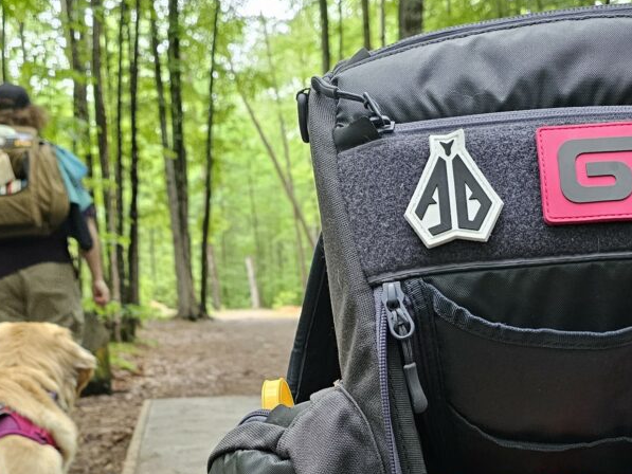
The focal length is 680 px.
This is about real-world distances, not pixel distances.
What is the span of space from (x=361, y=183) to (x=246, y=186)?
3758 cm

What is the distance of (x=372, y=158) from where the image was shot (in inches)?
39.1

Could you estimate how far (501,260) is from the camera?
0.92 metres

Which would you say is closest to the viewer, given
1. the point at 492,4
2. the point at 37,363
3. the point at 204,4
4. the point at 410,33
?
the point at 37,363

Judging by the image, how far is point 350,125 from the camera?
1019mm

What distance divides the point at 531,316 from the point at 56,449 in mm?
2563

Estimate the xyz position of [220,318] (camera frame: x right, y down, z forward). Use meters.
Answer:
(-2.62, 2.29, 19.09)

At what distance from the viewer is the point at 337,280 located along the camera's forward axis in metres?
1.05

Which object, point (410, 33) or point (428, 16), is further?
point (428, 16)

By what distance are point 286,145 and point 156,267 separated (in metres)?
14.6

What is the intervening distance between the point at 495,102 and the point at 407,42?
203 mm

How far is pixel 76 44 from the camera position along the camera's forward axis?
9272 millimetres

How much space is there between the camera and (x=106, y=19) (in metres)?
11.1

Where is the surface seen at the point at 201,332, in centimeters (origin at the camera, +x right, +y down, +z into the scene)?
(-230, 195, 1397)

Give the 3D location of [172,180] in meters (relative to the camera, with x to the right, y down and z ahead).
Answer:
(-3.22, -1.27, 15.74)

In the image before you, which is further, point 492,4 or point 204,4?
point 204,4

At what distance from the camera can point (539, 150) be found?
0.93 m

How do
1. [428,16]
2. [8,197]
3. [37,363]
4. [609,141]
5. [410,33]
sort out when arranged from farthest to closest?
[428,16] > [410,33] > [8,197] > [37,363] > [609,141]

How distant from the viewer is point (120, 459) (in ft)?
16.8

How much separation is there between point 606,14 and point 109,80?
13.0 m

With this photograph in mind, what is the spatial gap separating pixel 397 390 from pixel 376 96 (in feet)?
1.44

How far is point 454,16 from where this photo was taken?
346 inches

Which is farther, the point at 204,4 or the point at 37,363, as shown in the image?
the point at 204,4
